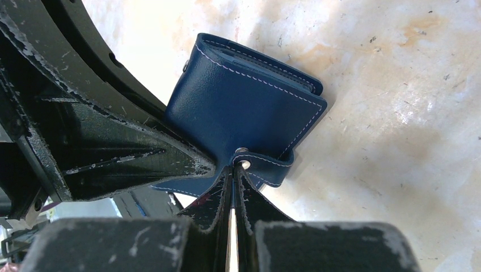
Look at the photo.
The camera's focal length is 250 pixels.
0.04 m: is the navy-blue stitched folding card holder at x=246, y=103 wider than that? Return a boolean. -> true
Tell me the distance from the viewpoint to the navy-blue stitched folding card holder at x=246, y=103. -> 12.1 cm
